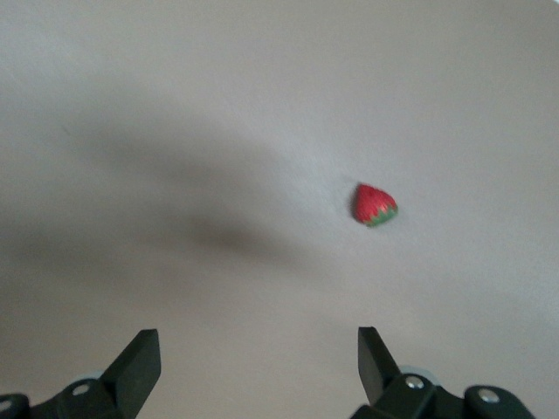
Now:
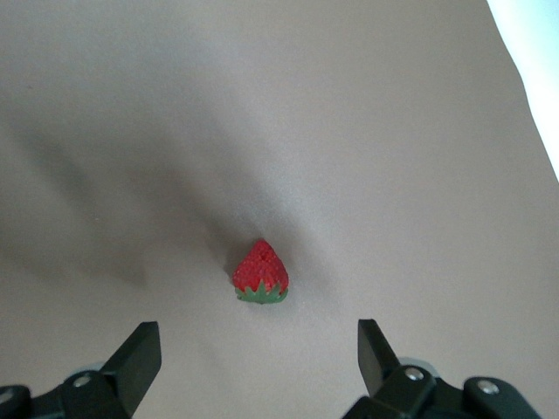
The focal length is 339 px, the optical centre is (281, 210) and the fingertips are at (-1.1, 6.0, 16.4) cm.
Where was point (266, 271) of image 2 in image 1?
[377, 201]
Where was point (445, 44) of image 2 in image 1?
out of view
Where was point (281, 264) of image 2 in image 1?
[383, 192]
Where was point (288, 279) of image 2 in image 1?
[393, 199]
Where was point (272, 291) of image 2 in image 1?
[387, 211]
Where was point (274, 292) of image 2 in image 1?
[390, 211]
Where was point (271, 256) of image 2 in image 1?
[374, 191]
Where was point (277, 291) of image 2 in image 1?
[391, 209]
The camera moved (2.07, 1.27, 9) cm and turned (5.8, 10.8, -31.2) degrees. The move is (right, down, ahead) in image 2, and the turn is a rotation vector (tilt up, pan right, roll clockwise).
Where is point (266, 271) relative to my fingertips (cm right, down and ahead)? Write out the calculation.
Match in image 1: (377, 201)
Lens distortion: small
With the camera's turn undone = (377, 201) rotated by (-5.8, -10.8, 31.2) degrees = (296, 267)
Parallax in x = 296 - 266 = 30 px
Pixels from centre = 296 - 281 = 15 px
Depth = (focal length * move right - pixels from centre * move ahead) / parallax = (339 * 2.07 - 15 * 9) / 30 = (701.73 - 135) / 30 = 566.73 / 30 = 18.9 cm
Right of the camera = (x - centre x) * depth / focal length = (266 - 281) * 18.9 / 339 = -0.8 cm
Down from the camera = (y - centre y) * depth / focal length = (271 - 210) * 18.9 / 339 = 3.4 cm
Offset = (right, down, depth) - fingertips = (-0.8, 3.4, 18.9) - (-1.1, 6.0, 16.4) = (0.3, -2.6, 2.5) cm
Would the fingertips close on that exact spot? no
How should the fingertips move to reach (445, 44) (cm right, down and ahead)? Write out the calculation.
Match in image 1: out of view, so can't triangulate
Depth ~ 21.7 cm
Right of the camera ~ 10.6 cm
Down from the camera ~ -10.8 cm
Offset = (right, down, depth) - fingertips = (10.6, -10.8, 21.7) - (-1.1, 6.0, 16.4) = (11.7, -16.8, 5.3) cm
Would the fingertips close on that exact spot? no
